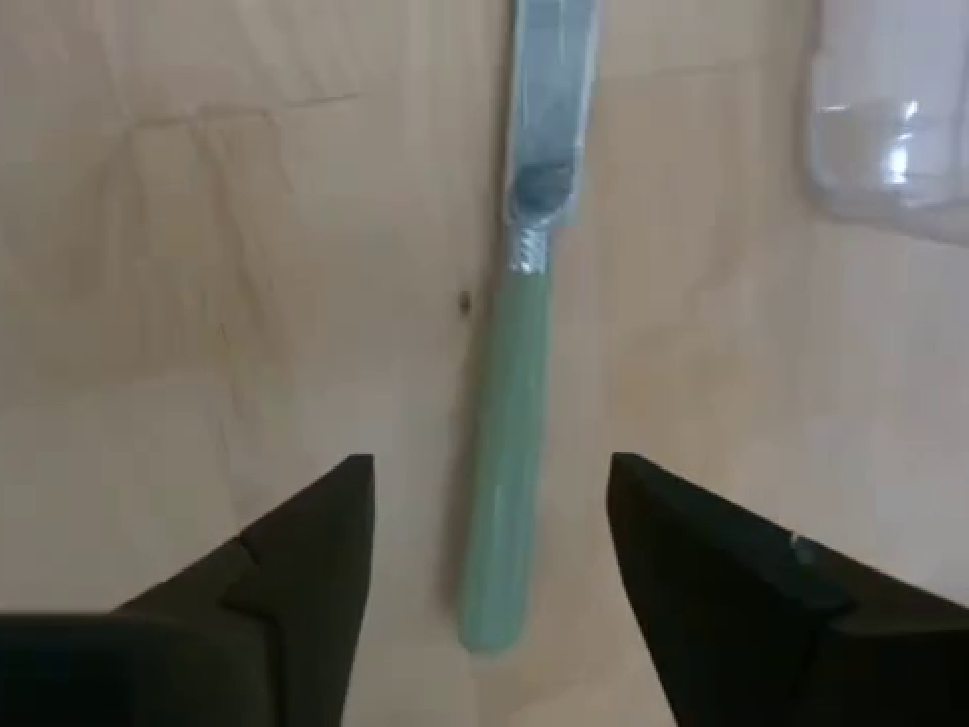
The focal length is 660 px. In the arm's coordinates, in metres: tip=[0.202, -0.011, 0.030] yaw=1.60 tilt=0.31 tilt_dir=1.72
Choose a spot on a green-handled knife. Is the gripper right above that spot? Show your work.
Green-handled knife: pixel (507, 435)
Going straight down, the gripper lands at: (419, 387)
Offset right in the picture ≈ 0.022 m
Offset up in the picture ≈ -0.015 m
Picture right, in the arm's axes = (cos(yaw), sin(yaw)) = (cos(1.60), sin(1.60)) = (-0.029, 1.000)
Picture up, in the arm's axes = (-sin(yaw), cos(yaw)) = (-1.000, -0.029)
Move = offset right · picture right + offset up · picture up = 0.022 · (-0.029, 1.000) + (-0.015) · (-1.000, -0.029) = (0.014, 0.022) m
Target = tip + move = (0.202, -0.011) + (0.014, 0.022) = (0.216, 0.011) m
Distance to move = √(0.014² + 0.022²) = 0.026 m
Lined up (within 0.02 m)? 0.026 ≥ 0.02, so no
